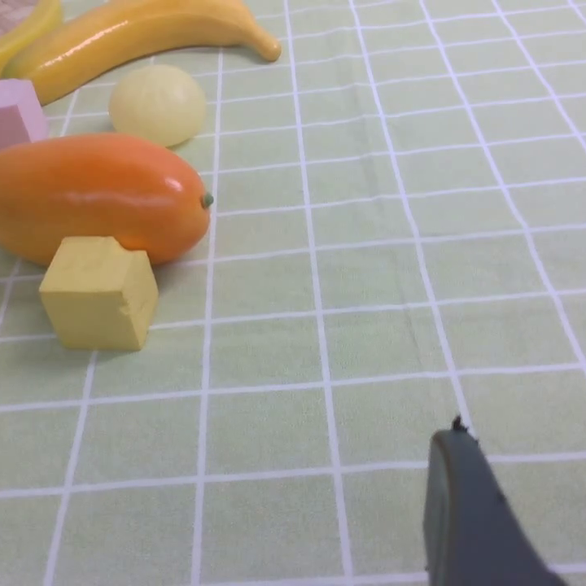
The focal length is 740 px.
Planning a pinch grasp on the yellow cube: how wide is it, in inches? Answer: 2.0 in
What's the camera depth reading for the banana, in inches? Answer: 19.2 in
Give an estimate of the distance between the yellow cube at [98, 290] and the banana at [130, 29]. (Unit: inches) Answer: 10.4 in
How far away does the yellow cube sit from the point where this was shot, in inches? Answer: 11.5 in
